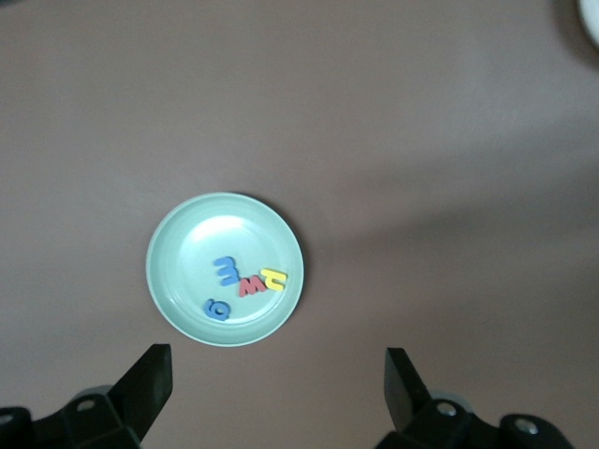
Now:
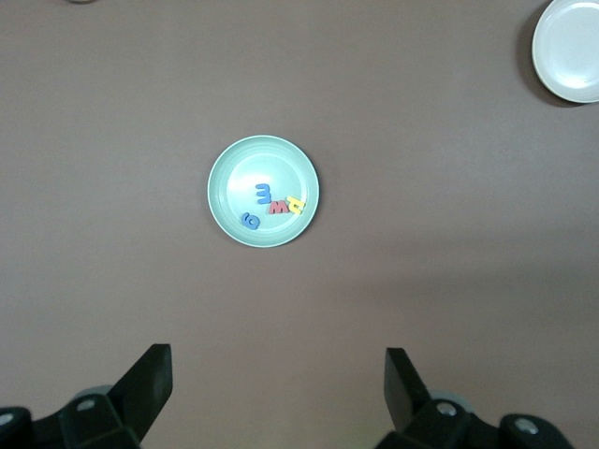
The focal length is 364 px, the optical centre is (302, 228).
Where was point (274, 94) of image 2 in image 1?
[216, 129]
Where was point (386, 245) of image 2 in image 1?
[407, 309]
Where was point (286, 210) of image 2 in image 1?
[263, 289]
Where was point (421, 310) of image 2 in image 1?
[469, 384]
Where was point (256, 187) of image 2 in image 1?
[216, 263]
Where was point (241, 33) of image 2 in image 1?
[153, 52]
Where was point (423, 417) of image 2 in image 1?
on the gripper
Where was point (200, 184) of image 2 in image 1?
[140, 272]
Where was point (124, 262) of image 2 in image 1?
[61, 389]
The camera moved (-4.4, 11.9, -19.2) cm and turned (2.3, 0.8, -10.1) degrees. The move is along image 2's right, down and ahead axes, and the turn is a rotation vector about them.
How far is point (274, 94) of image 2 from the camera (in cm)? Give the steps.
Match in image 1: (216, 129)
Lens distortion: small
With the camera's turn undone = (216, 129) rotated by (-2.3, -0.8, 10.1) degrees = (229, 130)
Shift in x = 229 - 274 = -45 px
Pixels from centre = 229 - 302 = -73 px
Depth = (focal length * move right - pixels from centre * move ahead) / shift = (364 * (-4.4) - (-73) * (-19.2)) / (-45) = (-1601.6 - 1401.6) / (-45) = -3003.2 / (-45) = 66.7 cm
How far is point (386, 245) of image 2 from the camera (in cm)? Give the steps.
Match in image 1: (407, 309)
Lens distortion: small
With the camera's turn undone = (407, 309) rotated by (-2.3, -0.8, 10.1) degrees = (385, 341)
Shift in y = 341 - 245 = 96 px
Pixels from centre = 341 - 228 = 113 px
Depth = (focal length * move down - pixels from centre * move ahead) / shift = (364 * 11.9 - 113 * (-19.2)) / 96 = (4331.6 - (-2169.6)) / 96 = 6501.2 / 96 = 67.7 cm
